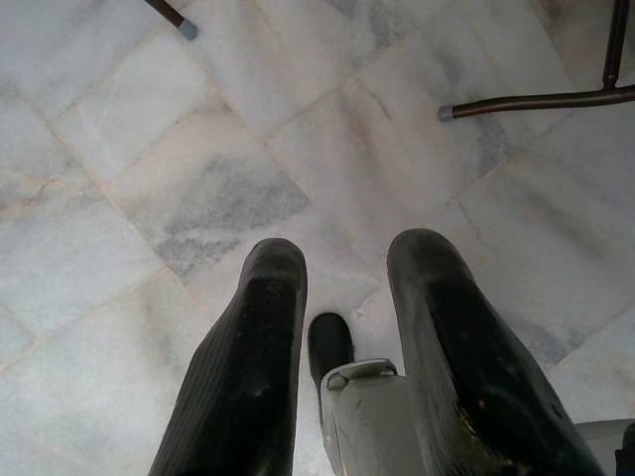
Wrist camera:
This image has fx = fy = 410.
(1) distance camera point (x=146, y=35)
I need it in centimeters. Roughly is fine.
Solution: 69 centimeters.
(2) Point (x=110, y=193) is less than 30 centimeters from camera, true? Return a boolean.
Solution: False
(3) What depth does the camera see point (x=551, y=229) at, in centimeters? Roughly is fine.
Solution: 69 centimeters.
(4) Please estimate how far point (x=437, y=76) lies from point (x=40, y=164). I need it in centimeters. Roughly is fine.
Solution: 69 centimeters.
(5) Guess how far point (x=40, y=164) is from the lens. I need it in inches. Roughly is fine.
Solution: 26 inches.
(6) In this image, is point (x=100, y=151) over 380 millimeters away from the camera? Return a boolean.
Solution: True
